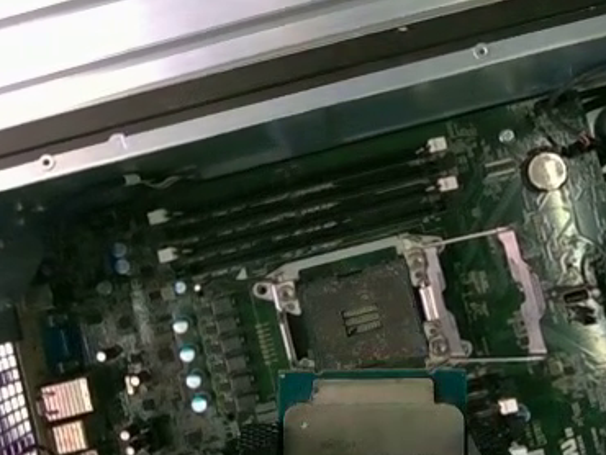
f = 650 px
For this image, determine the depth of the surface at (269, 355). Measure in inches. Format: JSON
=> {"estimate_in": 13.5}
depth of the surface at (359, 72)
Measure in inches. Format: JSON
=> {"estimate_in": 7.7}
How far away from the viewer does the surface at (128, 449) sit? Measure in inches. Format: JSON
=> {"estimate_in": 13.3}
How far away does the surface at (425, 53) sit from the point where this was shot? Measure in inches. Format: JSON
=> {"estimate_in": 7.7}
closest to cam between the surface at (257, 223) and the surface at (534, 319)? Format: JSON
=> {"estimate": "surface at (534, 319)"}
